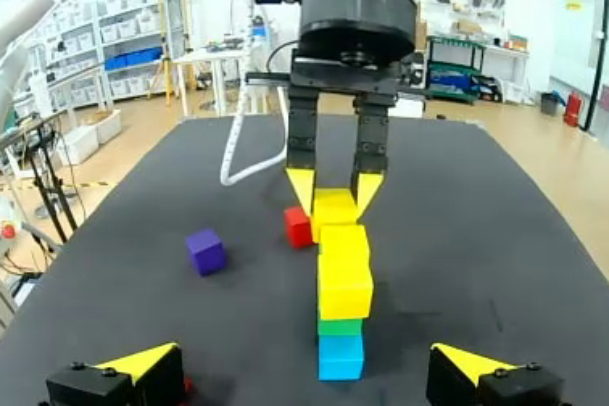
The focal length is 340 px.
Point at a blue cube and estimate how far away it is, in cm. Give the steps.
Position in the image: (342, 353)
Opposite edges: (319, 357), (363, 357)
Apparent size = 363 - 319 = 44 px
Actual size ≈ 3.0 cm
Depth = focal length * actual size / apparent size = 340 * 3.0 / 44 = 23.2 cm
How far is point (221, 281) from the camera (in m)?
0.317
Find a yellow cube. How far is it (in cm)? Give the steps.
Position in the image: (345, 277)
Opposite edges: (345, 256), (345, 319)
Apparent size = 319 - 256 = 63 px
Actual size ≈ 3.9 cm
Depth = focal length * actual size / apparent size = 340 * 3.9 / 63 = 21.0 cm
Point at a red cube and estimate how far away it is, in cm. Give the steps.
Position in the image: (298, 224)
Opposite edges: (294, 206), (301, 246)
Apparent size = sqrt((301 - 294)^2 + (246 - 206)^2) = 41 px
Actual size ≈ 4.2 cm
Depth = focal length * actual size / apparent size = 340 * 4.2 / 41 = 34.8 cm
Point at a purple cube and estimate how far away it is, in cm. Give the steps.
Position in the image: (205, 248)
Opposite edges: (198, 232), (215, 270)
Apparent size = sqrt((215 - 198)^2 + (270 - 232)^2) = 42 px
Actual size ≈ 4.1 cm
Depth = focal length * actual size / apparent size = 340 * 4.1 / 42 = 33.2 cm
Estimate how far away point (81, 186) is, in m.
2.043
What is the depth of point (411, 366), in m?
0.242
